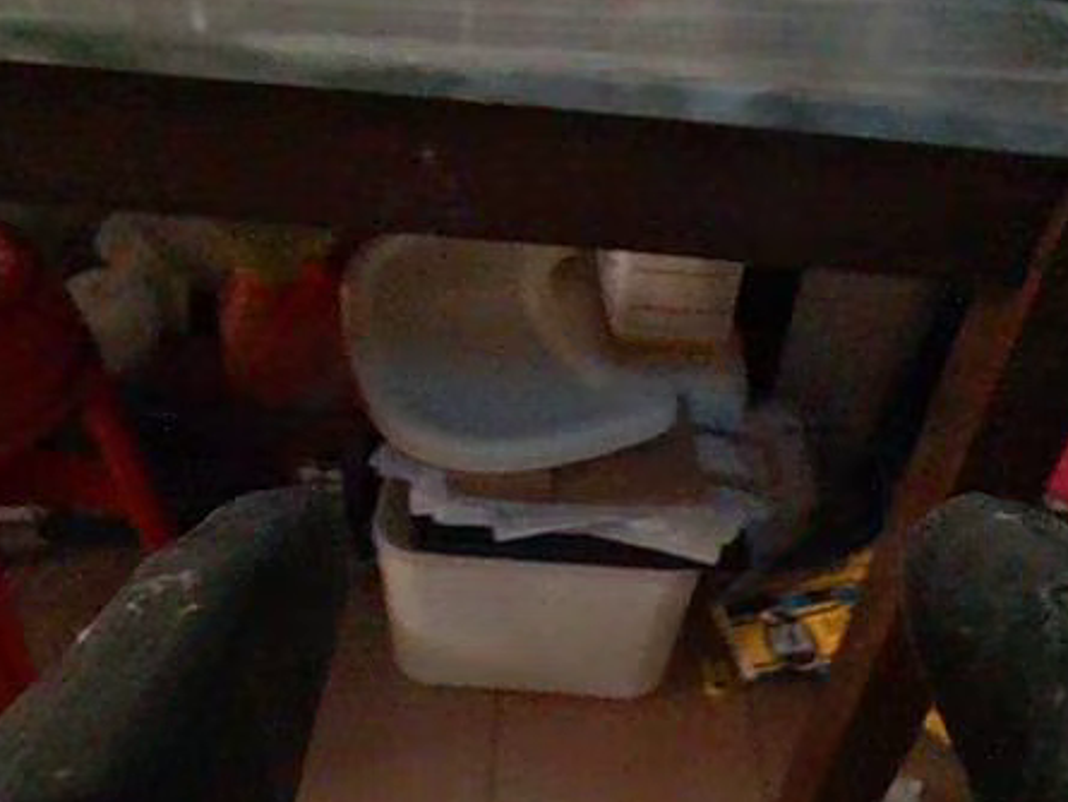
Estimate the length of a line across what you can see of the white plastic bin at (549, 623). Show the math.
Real size ≈ 28.8 cm
Endpoints: (382, 574), (668, 658)
Size in the image = √((668 − 382)² + (658 − 574)²) = 298 px
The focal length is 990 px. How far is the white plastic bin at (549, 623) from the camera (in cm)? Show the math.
Distance from the camera = focal length × real size / size in the image = 990 × 28.8 / 298 = 95.7 cm
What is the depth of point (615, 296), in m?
1.003
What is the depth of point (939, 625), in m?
0.092
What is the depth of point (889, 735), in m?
0.742
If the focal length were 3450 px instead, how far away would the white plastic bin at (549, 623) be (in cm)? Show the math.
Distance from the camera = focal length × real size / size in the image = 3450 × 28.8 / 298 = 333.4 cm
